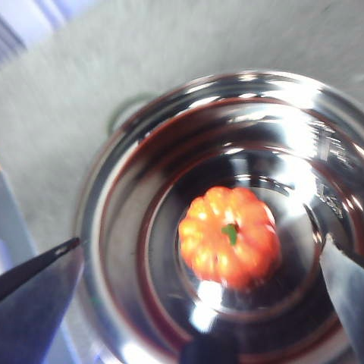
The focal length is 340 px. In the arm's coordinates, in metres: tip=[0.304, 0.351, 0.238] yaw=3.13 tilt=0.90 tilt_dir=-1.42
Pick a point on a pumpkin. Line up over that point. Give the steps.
Pumpkin: pixel (229, 237)
Spot straight below the gripper: (244, 316)
Error right in the image ≈ -0.001 m
Error up in the image ≈ 0.042 m
Image right, in the arm's axes = (cos(yaw), sin(yaw)) = (cos(3.13), sin(3.13)) = (-1.000, 0.012)
Image up, in the arm's axes = (-sin(yaw), cos(yaw)) = (-0.012, -1.000)
Move = error right * image right + error up * image up = -0.001 * (-1.000, 0.012) + 0.042 * (-0.012, -1.000) = (0.000, -0.042) m
Target = tip + move = (0.304, 0.351) + (0.000, -0.042) = (0.304, 0.309) m
Distance to move = sqrt(0.000^2 + (-0.042)^2) = 0.042 m
Lined up before moving (within 0.02 m)? 0.042 >= 0.02, so no
